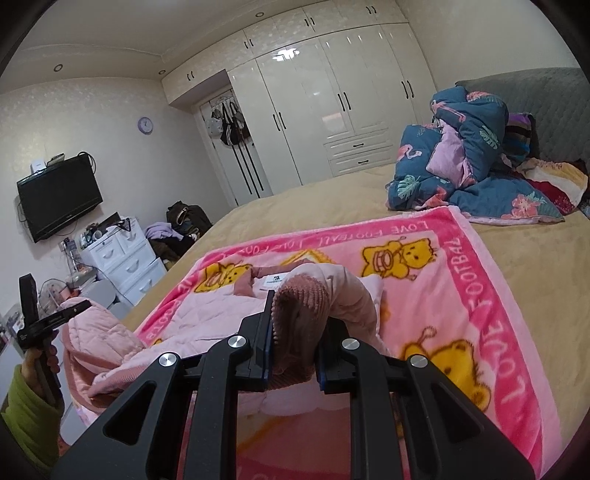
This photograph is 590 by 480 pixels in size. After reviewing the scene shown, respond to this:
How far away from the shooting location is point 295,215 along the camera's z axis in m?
1.235

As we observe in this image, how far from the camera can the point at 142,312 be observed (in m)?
0.768

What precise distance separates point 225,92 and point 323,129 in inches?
69.72

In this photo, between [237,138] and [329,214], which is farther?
[237,138]

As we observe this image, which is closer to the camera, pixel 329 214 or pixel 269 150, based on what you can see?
pixel 329 214

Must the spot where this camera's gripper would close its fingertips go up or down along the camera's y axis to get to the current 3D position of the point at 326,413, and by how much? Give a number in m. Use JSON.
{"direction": "down", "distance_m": 0.215}

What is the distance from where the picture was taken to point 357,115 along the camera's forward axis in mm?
2277

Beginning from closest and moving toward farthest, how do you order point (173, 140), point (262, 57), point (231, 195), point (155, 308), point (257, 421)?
1. point (257, 421)
2. point (155, 308)
3. point (262, 57)
4. point (173, 140)
5. point (231, 195)

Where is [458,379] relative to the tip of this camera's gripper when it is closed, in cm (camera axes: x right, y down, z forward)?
(24.7, 17.0, 9.4)

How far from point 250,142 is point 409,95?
238.2 centimetres

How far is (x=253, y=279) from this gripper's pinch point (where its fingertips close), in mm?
575

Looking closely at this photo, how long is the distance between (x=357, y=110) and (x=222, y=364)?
2.803m

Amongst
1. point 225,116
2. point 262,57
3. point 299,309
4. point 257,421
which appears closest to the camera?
point 299,309

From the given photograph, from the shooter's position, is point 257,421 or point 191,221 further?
point 191,221

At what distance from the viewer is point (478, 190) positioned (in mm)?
618

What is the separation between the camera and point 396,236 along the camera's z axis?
66.6cm

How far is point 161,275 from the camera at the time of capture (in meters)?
1.712

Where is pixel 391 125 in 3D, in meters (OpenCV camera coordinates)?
(1.170, -1.383, 2.249)

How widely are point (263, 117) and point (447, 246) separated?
8.549 feet

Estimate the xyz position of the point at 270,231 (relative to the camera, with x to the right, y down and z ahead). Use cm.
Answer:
(-11.6, -5.3, 112.8)

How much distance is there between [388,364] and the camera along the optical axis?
6.8 centimetres

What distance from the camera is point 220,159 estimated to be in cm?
342.6

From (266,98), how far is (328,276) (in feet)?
9.418

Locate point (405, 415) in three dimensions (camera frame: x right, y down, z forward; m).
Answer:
(0.037, 0.057, 0.051)

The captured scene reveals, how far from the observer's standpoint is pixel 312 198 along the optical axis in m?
1.425

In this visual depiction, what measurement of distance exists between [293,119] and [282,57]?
867mm

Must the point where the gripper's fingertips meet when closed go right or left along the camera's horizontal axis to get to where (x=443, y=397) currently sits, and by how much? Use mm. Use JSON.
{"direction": "right", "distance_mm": 47}
